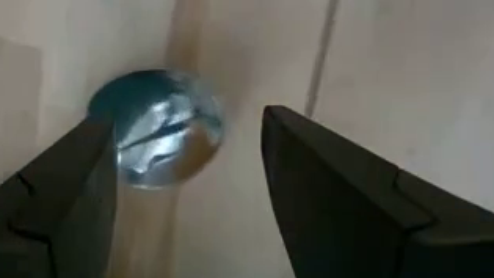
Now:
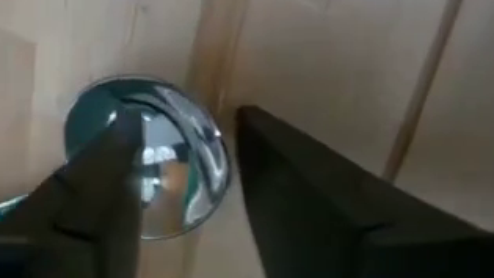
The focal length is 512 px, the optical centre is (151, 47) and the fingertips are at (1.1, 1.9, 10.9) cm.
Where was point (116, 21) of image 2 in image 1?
[109, 23]
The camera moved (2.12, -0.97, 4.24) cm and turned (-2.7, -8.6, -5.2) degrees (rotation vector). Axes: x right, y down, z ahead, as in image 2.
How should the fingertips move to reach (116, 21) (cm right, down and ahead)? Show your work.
Same point in image 1: (109, 23)
Lens distortion: small
Corrected for the turn = (109, 23) rotated by (2.7, 8.6, 5.2) degrees = (189, -1)
Shift in x = 189 − 116 = 73 px
Pixels from centre = 189 − 151 = 38 px
Depth = (focal length × move right − pixels from centre × move ahead) / shift = (512 × 2.12 − 38 × 4.24) / 73 = (1085.44 − 161.12) / 73 = 924.32 / 73 = 12.7 cm
Right of the camera = (x − centre x) × depth / focal length = (116 − 151) × 12.7 / 512 = -0.9 cm
Down from the camera = (y − centre y) × depth / focal length = (21 − 47) × 12.7 / 512 = -0.6 cm
From the fingertips = (right, down, depth) − fingertips = (-0.9, -0.6, 12.7) − (1.1, 1.9, 10.9) = (-2.0, -2.5, 1.8) cm
Between the fingers? no
